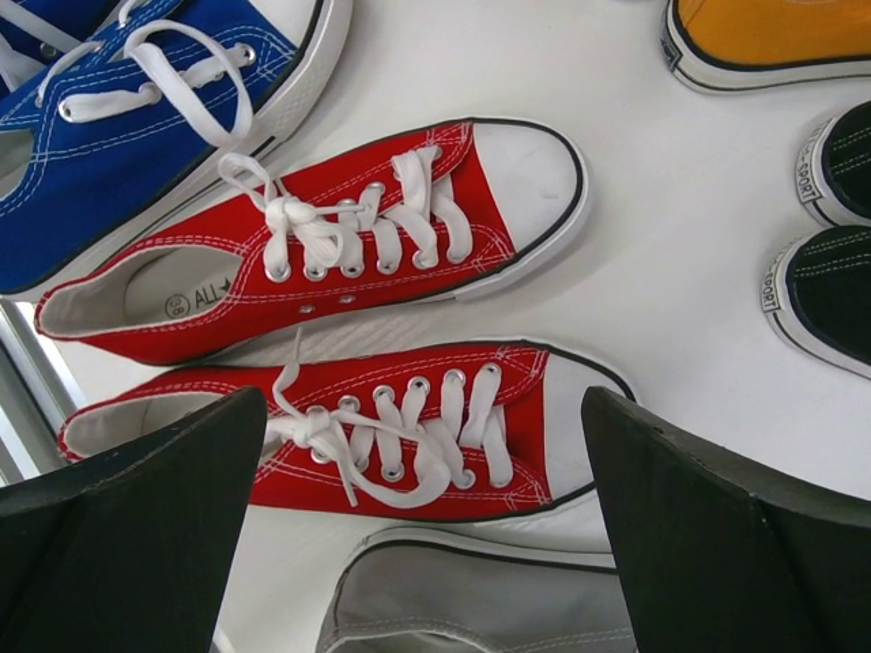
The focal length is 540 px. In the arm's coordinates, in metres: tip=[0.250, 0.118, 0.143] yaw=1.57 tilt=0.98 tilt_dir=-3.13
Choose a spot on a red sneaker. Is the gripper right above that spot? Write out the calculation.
Red sneaker: pixel (207, 282)
Where the gripper would land: (428, 397)
Gap right in the image ≈ -0.114 m
Gap up in the image ≈ 0.057 m
Image right, in the arm's axes = (cos(yaw), sin(yaw)) = (cos(1.57), sin(1.57)) = (0.001, 1.000)
Image up, in the arm's axes = (-sin(yaw), cos(yaw)) = (-1.000, 0.001)
Move = gap right · image right + gap up · image up = -0.114 · (0.001, 1.000) + 0.057 · (-1.000, 0.001) = (-0.057, -0.114) m
Target = tip + move = (0.250, 0.118) + (-0.057, -0.114) = (0.193, 0.004) m
Length of the move = √((-0.057)² + (-0.114)²) = 0.127 m
Lined up (within 0.02 m)? 0.127 ≥ 0.02, so no
